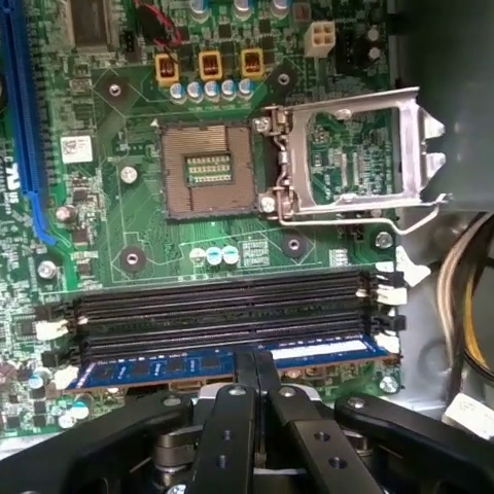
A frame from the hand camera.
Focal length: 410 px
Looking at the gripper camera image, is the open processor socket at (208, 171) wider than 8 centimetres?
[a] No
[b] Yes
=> [a] No
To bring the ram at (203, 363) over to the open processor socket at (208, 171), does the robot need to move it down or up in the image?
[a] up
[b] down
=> [a] up
